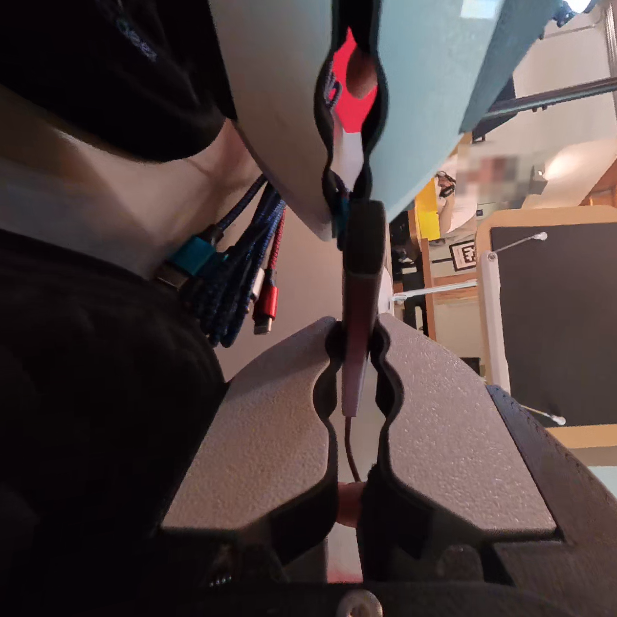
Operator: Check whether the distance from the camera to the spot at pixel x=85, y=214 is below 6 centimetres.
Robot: No
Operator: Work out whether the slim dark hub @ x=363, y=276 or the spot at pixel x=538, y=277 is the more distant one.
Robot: spot at pixel x=538, y=277
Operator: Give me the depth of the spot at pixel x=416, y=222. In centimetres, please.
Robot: 184
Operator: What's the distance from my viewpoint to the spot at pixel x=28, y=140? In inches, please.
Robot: 4
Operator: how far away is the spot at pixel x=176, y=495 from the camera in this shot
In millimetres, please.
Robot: 69
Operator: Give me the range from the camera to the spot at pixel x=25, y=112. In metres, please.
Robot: 0.10
